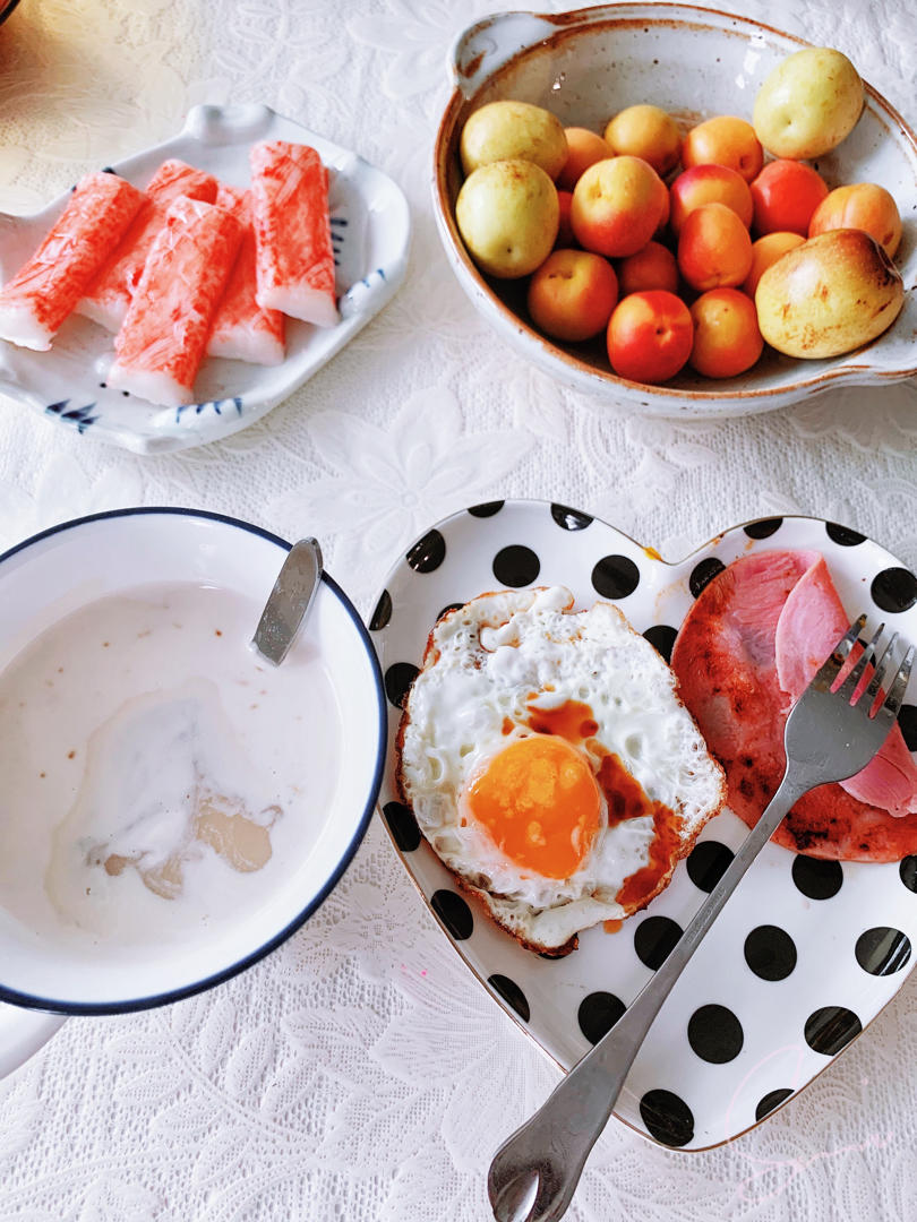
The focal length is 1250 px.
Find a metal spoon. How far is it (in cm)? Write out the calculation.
Location: (289, 601)
Edges: (265, 660), (314, 539)
Size in pixels = √((314 - 265)² + (660 - 539)²) = 131 px
Real size ≈ 3.7 cm
Distance = focal length · real size / size in pixels = 1250 · 3.7 / 131 = 35.3 cm
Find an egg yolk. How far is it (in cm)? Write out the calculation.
Location: (538, 805)
Edges: (510, 745), (571, 872)
Size in pixels = √((571 - 510)² + (872 - 745)²) = 141 px
Real size ≈ 4.1 cm
Distance = focal length · real size / size in pixels = 1250 · 4.1 / 141 = 36.3 cm
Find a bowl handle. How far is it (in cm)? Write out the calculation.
Location: (493, 45)
Edges: (452, 74), (546, 15)
Size in pixels = √((546 - 452)² + (74 - 15)²) = 111 px
Real size ≈ 4.0 cm
Distance = focal length · real size / size in pixels = 1250 · 4.0 / 111 = 45.0 cm
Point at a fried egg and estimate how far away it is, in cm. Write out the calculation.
Location: (553, 763)
Edges: (487, 594), (611, 917)
Size in pixels = √((611 - 487)² + (917 - 594)²) = 346 px
Real size ≈ 10.4 cm
Distance = focal length · real size / size in pixels = 1250 · 10.4 / 346 = 37.6 cm
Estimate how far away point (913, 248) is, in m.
0.445
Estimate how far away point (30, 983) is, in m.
0.305
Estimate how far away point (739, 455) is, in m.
0.449
